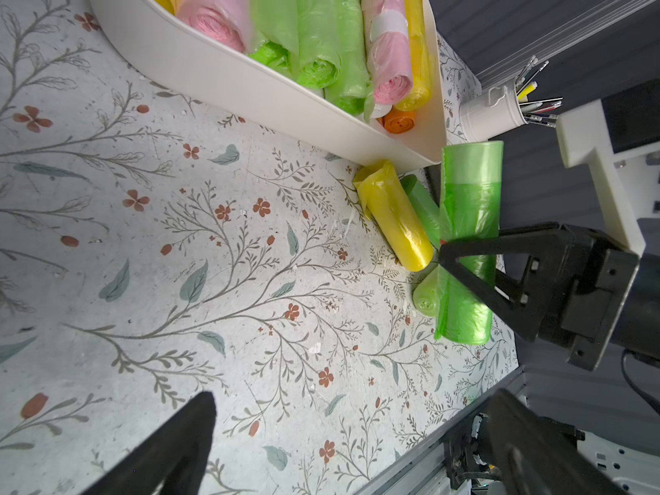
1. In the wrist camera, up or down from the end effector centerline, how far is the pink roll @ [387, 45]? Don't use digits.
Up thirteen centimetres.
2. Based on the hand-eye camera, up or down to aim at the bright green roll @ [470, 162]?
Up.
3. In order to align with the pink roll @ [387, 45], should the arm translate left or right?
Right.
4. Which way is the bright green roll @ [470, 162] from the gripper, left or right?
Right.
